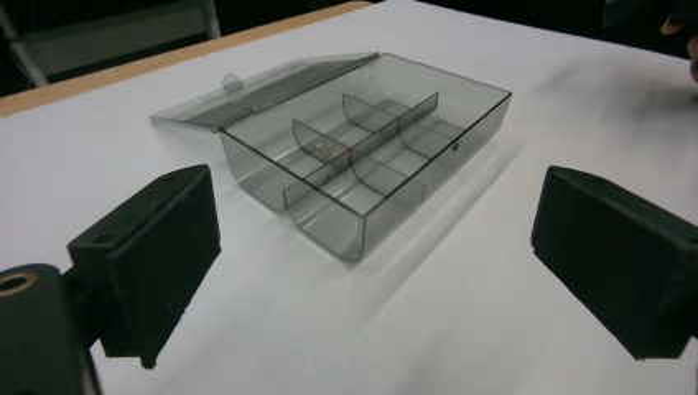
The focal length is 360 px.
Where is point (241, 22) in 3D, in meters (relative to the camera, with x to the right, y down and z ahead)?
(-0.557, -0.907, 1.834)

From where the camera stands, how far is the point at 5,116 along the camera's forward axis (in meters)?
0.340

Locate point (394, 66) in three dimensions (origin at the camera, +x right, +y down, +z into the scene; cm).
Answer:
(4.2, -12.2, 33.1)

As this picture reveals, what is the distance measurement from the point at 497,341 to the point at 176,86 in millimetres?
380

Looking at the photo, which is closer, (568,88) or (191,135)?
(191,135)

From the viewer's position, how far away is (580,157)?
0.290 m

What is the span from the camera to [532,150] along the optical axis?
11.67 inches

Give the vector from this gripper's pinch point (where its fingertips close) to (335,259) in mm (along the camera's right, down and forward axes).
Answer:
(-13, 41, 105)

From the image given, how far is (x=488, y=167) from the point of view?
0.918ft

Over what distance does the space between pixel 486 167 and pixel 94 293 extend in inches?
10.61

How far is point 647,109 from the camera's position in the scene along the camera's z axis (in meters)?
0.351

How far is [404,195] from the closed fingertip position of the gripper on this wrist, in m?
0.098

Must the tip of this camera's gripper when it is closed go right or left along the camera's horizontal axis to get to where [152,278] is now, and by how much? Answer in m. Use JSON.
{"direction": "left", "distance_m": 0.042}

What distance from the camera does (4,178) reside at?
0.267m

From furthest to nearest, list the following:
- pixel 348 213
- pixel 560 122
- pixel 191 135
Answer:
1. pixel 560 122
2. pixel 191 135
3. pixel 348 213

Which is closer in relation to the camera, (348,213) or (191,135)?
(348,213)

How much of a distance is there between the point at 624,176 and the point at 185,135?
1.173ft

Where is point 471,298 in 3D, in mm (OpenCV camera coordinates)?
(66, 55, 193)

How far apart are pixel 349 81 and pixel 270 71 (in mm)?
130

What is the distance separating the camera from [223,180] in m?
0.266

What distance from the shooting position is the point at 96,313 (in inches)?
2.39

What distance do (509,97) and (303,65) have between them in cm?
24.0

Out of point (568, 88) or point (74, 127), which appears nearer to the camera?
point (74, 127)

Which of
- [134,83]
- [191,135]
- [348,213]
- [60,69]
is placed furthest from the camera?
[60,69]

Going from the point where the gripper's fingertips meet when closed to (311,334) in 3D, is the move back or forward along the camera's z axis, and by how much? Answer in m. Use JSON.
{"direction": "forward", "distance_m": 0.070}

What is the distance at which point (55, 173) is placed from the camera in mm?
271

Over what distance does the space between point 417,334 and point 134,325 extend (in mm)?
143
